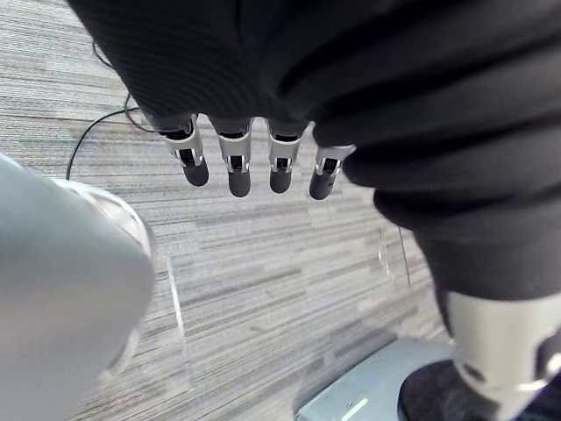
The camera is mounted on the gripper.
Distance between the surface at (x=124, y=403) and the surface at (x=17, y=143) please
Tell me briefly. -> Roughly 0.493 meters.
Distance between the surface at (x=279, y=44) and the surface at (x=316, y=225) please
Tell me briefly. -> Roughly 0.740 meters.
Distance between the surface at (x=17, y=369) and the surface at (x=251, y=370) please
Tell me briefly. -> Roughly 0.619 meters.
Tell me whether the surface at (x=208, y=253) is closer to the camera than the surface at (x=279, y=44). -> no
